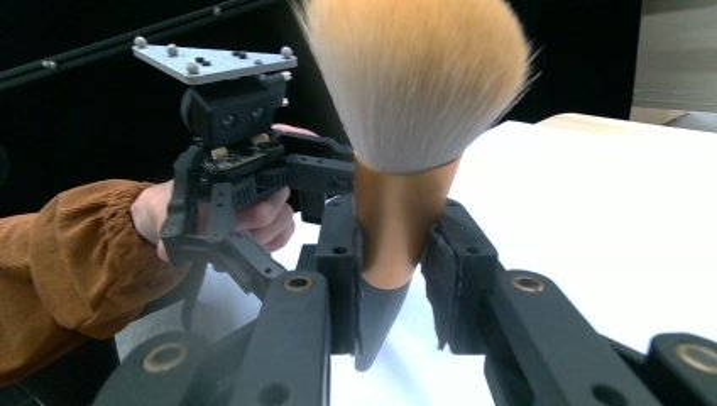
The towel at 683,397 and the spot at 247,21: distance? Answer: I can't find the towel in this picture.
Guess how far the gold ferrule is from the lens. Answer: 87 mm
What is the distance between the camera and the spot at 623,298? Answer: 237 mm
